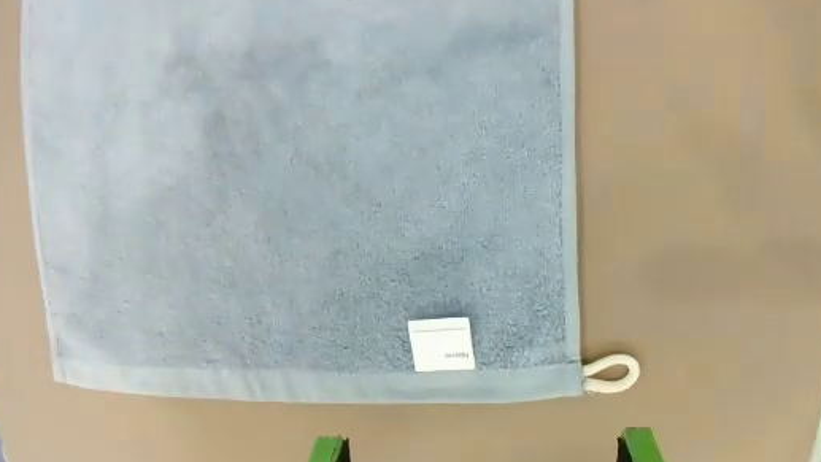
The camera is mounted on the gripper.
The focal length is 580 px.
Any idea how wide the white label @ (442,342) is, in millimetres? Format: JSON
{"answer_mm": 31}
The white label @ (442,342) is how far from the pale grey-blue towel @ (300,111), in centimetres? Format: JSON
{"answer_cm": 13.9}
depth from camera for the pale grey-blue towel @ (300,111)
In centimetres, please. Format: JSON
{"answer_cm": 27.0}
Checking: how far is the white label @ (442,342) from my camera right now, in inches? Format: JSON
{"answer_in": 11.8}
